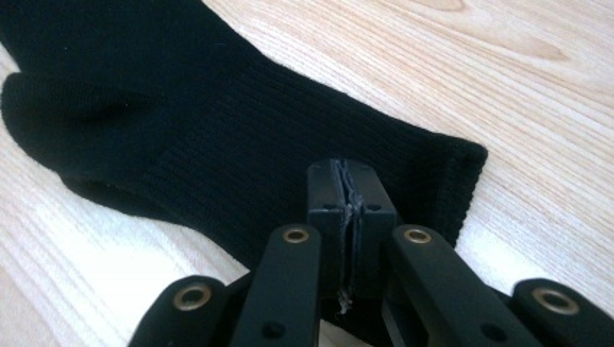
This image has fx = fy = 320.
Q1. So how far away from us is point <42, 36> in this picture? Spell it out.
A1. five inches

Q2. Is distance camera to the sock at <217, 136> smaller than 1.7 inches? (Y/N)
A2. N

Q3. Need to know the nearer one: point <249, 36> or point <561, 260>.
A3. point <561, 260>

Q4. how far behind point <345, 278>, depth-wise, is point <45, 326>? Spell it out.
A4. one inch

Q5. Tell me the distance from the viewpoint to point <338, 313>. Spell it out.
A5. three inches

